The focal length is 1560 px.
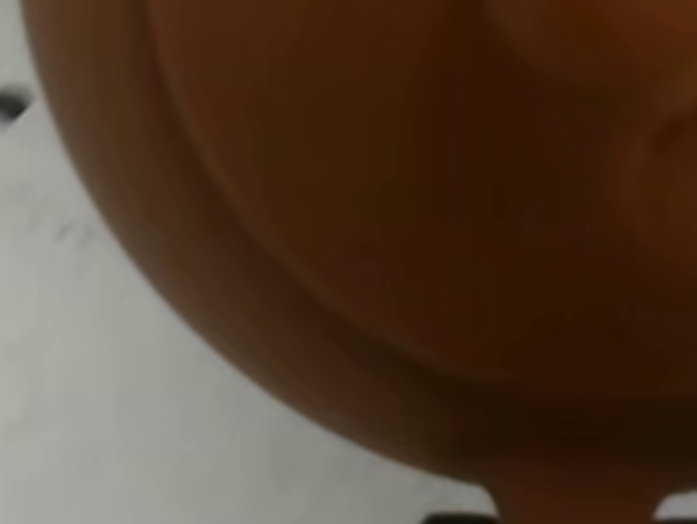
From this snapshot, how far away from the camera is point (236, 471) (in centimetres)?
28.2

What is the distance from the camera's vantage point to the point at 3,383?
0.30 m

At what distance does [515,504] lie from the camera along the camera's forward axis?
104mm

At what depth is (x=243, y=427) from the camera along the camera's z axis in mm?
280

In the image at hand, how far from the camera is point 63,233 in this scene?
28.5 cm

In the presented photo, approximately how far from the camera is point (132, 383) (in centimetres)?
28.6
